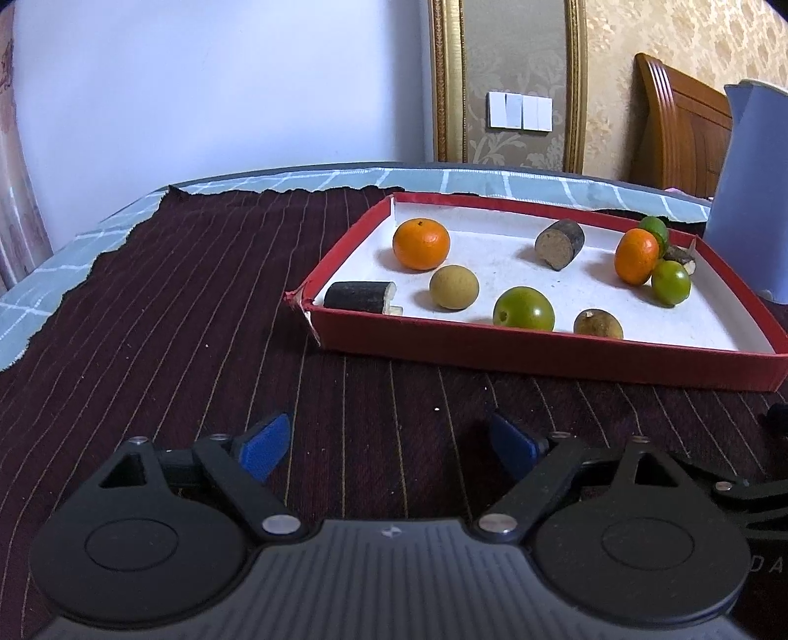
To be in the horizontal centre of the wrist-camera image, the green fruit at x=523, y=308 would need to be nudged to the left.
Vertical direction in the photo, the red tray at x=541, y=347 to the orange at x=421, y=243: up.
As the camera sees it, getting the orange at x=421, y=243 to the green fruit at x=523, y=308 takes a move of 0.046 m right, 0.050 m down and 0.076 m back.
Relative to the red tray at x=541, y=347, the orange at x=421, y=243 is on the left in the image.
